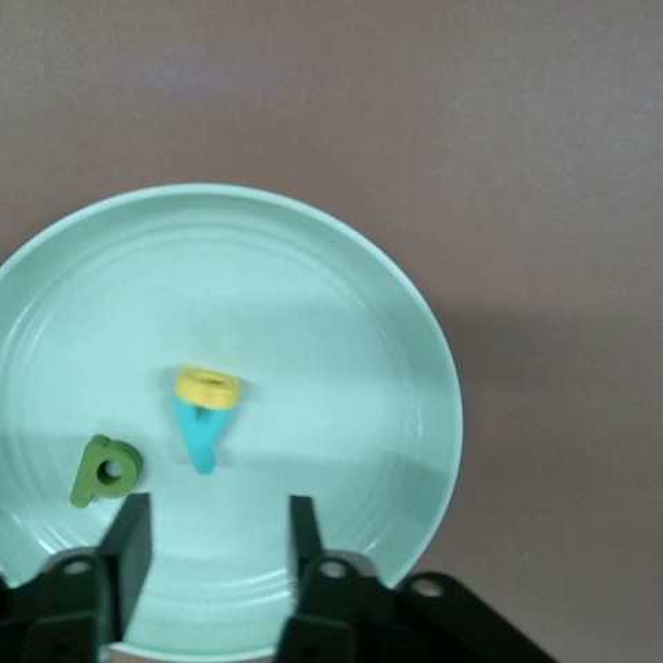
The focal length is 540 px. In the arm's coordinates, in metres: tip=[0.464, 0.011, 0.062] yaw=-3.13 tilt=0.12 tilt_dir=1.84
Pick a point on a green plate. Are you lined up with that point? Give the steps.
Green plate: pixel (21, 361)
Where the gripper would land: (225, 443)
Offset right in the image ≈ -0.078 m
Offset up in the image ≈ 0.039 m
Image right, in the arm's axes = (cos(yaw), sin(yaw)) = (cos(-3.13), sin(-3.13)) = (-1.000, -0.012)
Image up, in the arm's axes = (-sin(yaw), cos(yaw)) = (0.012, -1.000)
Move = offset right · image right + offset up · image up = -0.078 · (-1.000, -0.012) + 0.039 · (0.012, -1.000) = (0.078, -0.038) m
Goal = tip + move = (0.464, 0.011) + (0.078, -0.038) = (0.542, -0.027) m
Distance to move = √(0.078² + (-0.038)²) = 0.087 m
Lined up (within 0.02 m)? 0.087 ≥ 0.02, so no
